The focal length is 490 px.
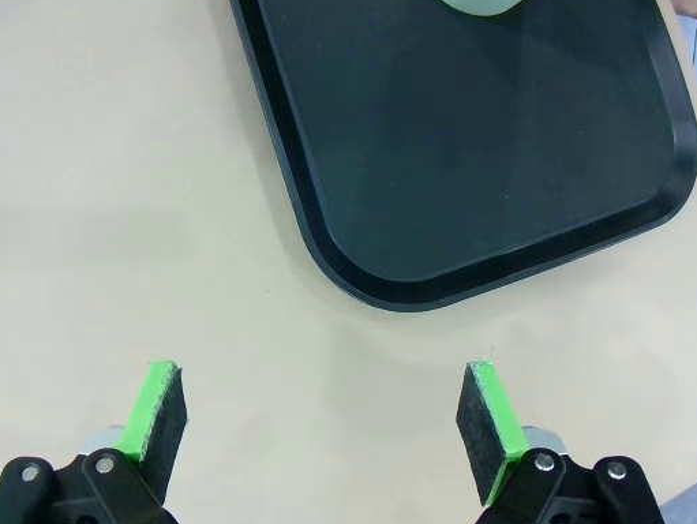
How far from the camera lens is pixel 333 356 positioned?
0.270m

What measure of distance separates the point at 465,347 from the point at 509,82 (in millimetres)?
154

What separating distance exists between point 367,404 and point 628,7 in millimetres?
307

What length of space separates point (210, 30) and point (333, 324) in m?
0.179

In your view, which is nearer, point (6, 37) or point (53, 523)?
point (53, 523)

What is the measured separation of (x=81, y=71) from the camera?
243mm

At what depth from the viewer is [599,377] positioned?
286mm

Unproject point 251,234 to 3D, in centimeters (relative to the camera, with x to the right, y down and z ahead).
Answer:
(-5.2, -1.5, 26.0)

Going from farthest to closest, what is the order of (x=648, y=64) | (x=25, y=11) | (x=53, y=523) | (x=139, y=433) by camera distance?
(x=648, y=64), (x=25, y=11), (x=139, y=433), (x=53, y=523)

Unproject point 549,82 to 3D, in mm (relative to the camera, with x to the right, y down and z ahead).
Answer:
(120, -105, 262)

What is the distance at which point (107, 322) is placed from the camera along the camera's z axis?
25.9cm

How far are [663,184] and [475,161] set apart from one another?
13.7 centimetres

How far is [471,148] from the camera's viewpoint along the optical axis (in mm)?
262

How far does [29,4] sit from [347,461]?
0.350 m

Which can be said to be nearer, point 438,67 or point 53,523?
point 53,523

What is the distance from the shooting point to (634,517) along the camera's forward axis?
7.4 centimetres

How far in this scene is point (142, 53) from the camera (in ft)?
0.805

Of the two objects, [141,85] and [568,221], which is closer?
[141,85]

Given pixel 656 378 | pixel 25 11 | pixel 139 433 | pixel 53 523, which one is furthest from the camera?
pixel 656 378

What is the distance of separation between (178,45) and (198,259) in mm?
122

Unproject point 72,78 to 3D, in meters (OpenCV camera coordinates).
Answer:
(-0.161, -0.108, 0.243)

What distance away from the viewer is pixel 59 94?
244 mm

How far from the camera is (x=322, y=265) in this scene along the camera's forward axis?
249 mm
